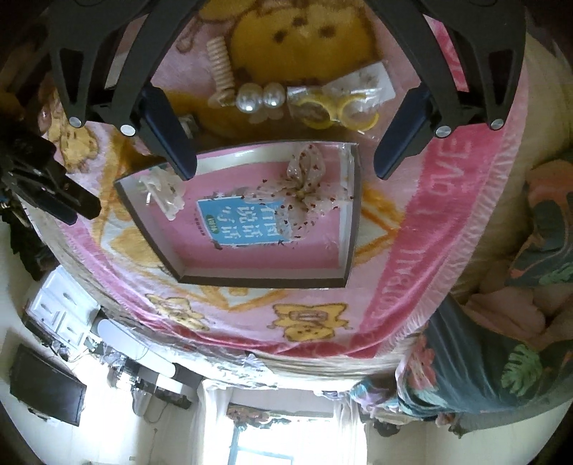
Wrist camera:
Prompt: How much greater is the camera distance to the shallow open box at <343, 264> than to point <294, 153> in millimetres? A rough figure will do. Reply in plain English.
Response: Looks like 124 millimeters.

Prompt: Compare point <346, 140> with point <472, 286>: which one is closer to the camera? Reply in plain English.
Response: That's point <346, 140>.

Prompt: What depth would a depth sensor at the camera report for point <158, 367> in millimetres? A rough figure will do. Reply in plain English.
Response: 1655 millimeters or so.

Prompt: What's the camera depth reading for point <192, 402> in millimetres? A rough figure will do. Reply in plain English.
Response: It's roughly 2078 millimeters from the lens.

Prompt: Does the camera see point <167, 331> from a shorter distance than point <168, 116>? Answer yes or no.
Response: no

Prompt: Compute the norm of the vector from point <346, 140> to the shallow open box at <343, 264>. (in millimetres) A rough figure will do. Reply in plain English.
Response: Roughly 193 millimeters in a straight line.

